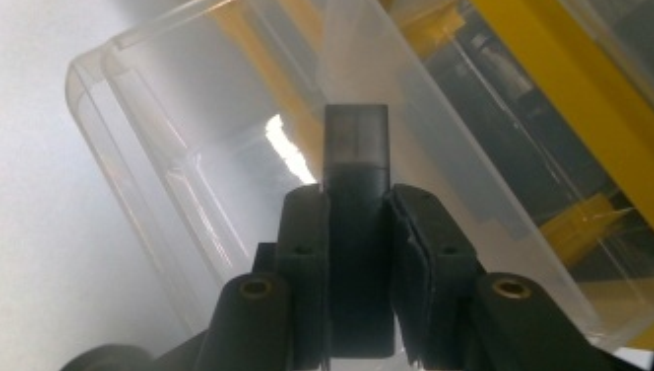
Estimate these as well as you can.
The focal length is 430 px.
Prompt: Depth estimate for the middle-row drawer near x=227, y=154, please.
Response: 30.0 centimeters

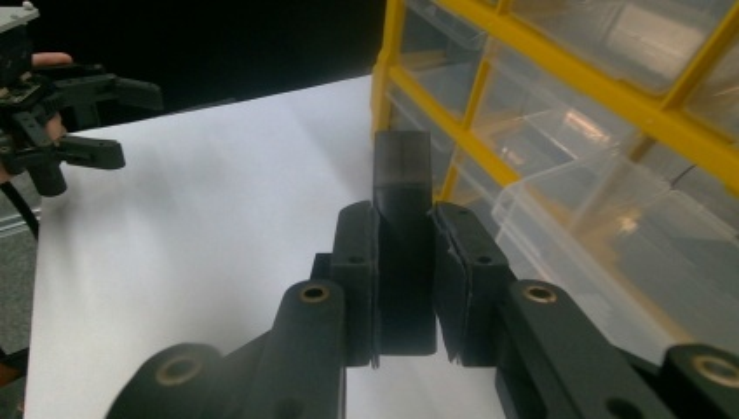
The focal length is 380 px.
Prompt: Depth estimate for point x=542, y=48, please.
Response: 22.7 centimeters

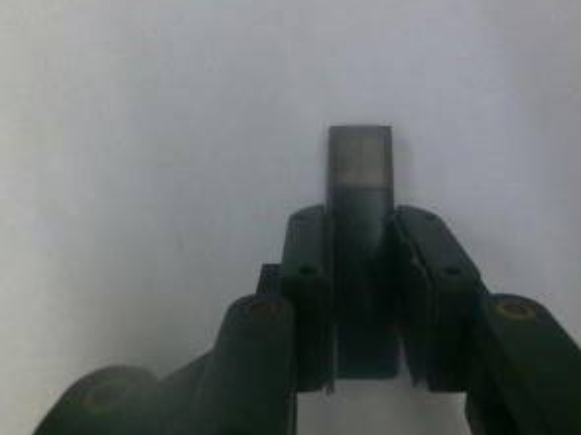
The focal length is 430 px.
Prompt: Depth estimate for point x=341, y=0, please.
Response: 11.7 centimeters

